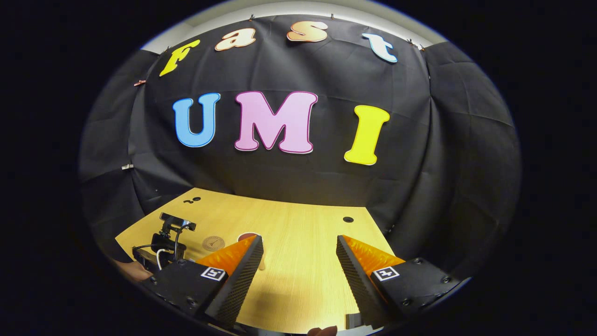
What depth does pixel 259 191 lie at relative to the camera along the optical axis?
79.2 cm

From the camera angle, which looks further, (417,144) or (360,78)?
(417,144)

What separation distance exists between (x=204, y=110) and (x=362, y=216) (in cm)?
100.2

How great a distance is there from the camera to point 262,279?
1.033 ft

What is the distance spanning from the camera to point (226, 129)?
0.636 metres

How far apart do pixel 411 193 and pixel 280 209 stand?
72.7 cm

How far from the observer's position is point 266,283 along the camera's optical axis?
299 millimetres

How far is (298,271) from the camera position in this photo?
35.9cm

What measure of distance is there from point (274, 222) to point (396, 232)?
28.04 inches

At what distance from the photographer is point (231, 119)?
2.021ft

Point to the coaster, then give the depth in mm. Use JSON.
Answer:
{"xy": [213, 243], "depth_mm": 435}

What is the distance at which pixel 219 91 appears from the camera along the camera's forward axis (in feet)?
1.806

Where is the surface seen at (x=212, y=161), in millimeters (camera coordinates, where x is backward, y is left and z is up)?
(-720, 471, 68)

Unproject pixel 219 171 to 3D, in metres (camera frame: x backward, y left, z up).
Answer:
(-0.753, 0.441, 0.002)

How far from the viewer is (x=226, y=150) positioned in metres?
0.687

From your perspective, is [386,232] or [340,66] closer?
[340,66]

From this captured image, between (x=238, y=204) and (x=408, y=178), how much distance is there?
0.952 m
